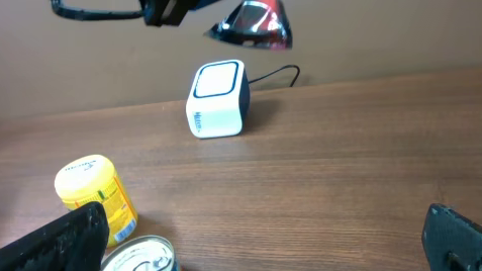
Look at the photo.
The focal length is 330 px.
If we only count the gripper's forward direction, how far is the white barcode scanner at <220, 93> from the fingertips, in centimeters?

approx. 40.7 centimeters

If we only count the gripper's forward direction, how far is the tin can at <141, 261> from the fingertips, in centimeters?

approx. 13.3 centimeters

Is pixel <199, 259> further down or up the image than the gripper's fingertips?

down

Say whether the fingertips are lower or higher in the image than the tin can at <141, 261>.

higher

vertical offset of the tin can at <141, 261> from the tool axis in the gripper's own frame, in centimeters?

down 18.4 centimeters

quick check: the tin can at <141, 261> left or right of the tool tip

left

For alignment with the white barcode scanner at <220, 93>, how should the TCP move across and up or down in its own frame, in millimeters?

left 75 millimeters, then down 140 millimeters

